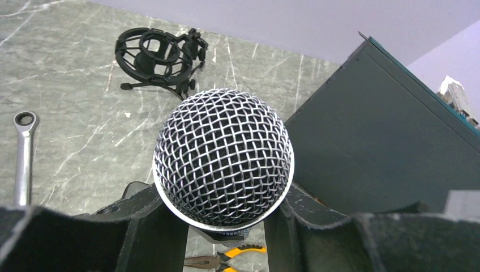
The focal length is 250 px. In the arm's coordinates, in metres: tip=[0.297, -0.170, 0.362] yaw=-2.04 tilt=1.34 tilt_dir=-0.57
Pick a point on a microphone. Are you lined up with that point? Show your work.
Microphone: pixel (223, 158)
Going straight down, the gripper lands at: (229, 166)
Gap right in the image ≈ -0.023 m
Gap up in the image ≈ -0.017 m (measured in the arm's xy plane; from this camera angle, the point appears above the landing spot)
Image right, in the arm's axes = (cos(yaw), sin(yaw)) = (cos(-2.04), sin(-2.04)) = (-0.452, -0.892)
Image up, in the arm's axes = (-sin(yaw), cos(yaw)) = (0.892, -0.452)
Move = gap right × image right + gap up × image up = -0.023 × (-0.452, -0.892) + (-0.017) × (0.892, -0.452) = (-0.005, 0.028) m
Target = tip + move = (0.297, -0.170) + (-0.005, 0.028) = (0.292, -0.142) m
Length of the move = √((-0.005)² + 0.028²) = 0.028 m
Lined up (within 0.02 m)? 0.028 ≥ 0.02, so no
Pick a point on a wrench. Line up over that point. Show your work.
Wrench: pixel (23, 156)
Going straight down, the gripper lands at: (229, 166)
Gap right in the image ≈ -0.234 m
Gap up in the image ≈ 0.089 m
Image right, in the arm's axes = (cos(yaw), sin(yaw)) = (cos(-2.04), sin(-2.04)) = (-0.452, -0.892)
Image up, in the arm's axes = (-sin(yaw), cos(yaw)) = (0.892, -0.452)
Move = gap right × image right + gap up × image up = -0.234 × (-0.452, -0.892) + 0.089 × (0.892, -0.452) = (0.185, 0.169) m
Target = tip + move = (0.297, -0.170) + (0.185, 0.169) = (0.482, -0.001) m
Length of the move = √(0.185² + 0.169²) = 0.251 m
Already lined up (within 0.02 m)? 0.251 ≥ 0.02, so no
